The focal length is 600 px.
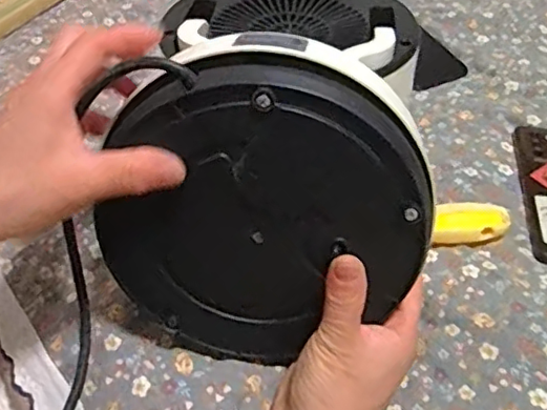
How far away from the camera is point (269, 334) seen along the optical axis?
39.3 centimetres

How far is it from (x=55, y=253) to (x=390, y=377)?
264 mm

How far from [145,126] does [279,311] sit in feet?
0.48

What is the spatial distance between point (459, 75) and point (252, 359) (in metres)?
0.40

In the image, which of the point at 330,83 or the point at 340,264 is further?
the point at 340,264

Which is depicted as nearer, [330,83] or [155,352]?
[330,83]

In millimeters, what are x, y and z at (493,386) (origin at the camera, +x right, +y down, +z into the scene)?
(135, 109, 377)

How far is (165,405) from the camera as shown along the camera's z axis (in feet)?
1.27

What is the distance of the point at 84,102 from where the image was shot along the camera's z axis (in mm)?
327

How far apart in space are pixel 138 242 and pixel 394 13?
279 mm

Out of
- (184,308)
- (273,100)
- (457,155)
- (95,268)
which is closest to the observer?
(273,100)

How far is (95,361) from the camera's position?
1.352 feet

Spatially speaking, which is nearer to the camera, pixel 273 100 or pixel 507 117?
pixel 273 100

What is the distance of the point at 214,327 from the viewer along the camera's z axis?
0.40 metres

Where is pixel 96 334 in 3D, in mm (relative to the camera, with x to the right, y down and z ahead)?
(-119, 85, 415)

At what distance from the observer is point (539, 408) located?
1.183ft

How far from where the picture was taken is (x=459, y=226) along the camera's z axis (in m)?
0.47

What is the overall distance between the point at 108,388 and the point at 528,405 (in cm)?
25.8

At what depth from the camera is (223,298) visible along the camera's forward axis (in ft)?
1.28

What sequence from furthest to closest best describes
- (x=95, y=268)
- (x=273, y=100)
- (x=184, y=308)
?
(x=95, y=268)
(x=184, y=308)
(x=273, y=100)

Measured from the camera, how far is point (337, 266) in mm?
347

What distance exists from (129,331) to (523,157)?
364 millimetres

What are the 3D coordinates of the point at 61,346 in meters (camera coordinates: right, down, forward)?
(-0.144, 0.094, 0.424)
